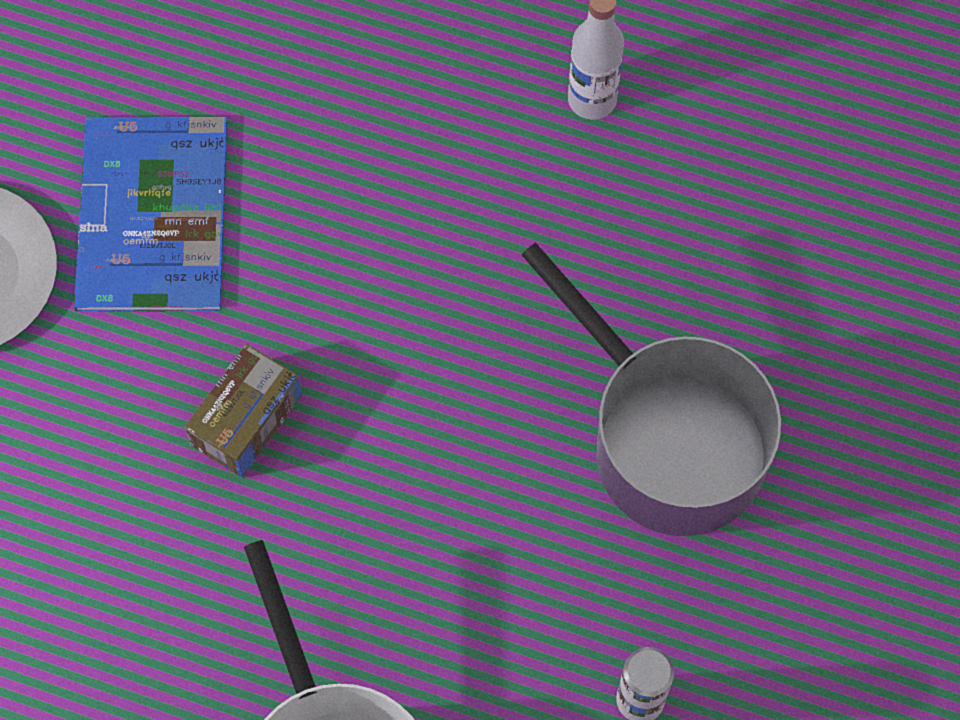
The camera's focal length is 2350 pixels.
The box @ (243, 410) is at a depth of 2.64 m.
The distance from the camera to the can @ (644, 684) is 2.46 m.
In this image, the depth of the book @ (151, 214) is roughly 2.78 m.
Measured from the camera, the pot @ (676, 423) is 2.70 m away.
